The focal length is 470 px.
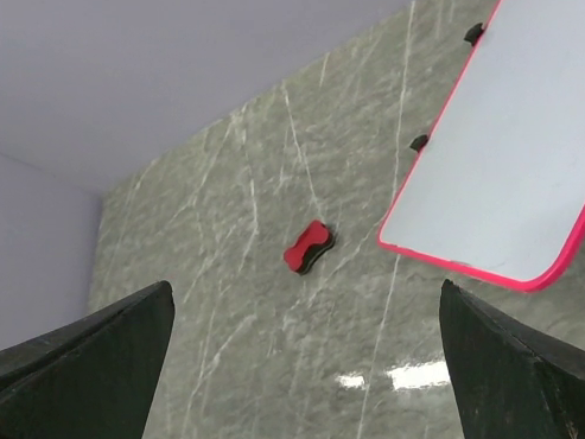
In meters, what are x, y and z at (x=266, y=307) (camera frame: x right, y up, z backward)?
(-0.036, -0.123, -0.645)

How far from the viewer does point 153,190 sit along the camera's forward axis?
94.9 centimetres

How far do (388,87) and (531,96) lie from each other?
299 millimetres

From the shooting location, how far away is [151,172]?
981 millimetres

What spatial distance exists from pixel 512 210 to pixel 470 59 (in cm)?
29.2

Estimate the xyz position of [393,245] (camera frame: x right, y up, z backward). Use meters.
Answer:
(0.102, -0.026, -0.467)

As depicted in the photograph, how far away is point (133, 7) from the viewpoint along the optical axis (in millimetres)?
685

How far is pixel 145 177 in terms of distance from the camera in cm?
99.0

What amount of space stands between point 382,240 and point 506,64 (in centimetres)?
21.1

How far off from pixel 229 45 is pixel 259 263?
345 mm

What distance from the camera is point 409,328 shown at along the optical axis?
49.7 cm

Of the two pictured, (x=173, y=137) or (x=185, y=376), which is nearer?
(x=185, y=376)

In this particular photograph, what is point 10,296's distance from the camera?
2.929 ft

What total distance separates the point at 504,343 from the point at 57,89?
895 millimetres

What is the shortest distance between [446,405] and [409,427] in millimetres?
46

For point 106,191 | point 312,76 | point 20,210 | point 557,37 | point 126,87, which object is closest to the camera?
point 557,37

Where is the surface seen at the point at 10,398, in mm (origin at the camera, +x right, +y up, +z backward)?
(-44, -28, -74)

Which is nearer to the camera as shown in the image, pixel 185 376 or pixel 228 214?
pixel 185 376

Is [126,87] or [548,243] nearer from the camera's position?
[548,243]

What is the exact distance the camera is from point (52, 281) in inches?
37.90

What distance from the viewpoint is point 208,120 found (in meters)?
0.90

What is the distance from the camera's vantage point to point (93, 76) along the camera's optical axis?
801 mm

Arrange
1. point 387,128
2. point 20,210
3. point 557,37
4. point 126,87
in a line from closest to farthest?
1. point 557,37
2. point 387,128
3. point 126,87
4. point 20,210
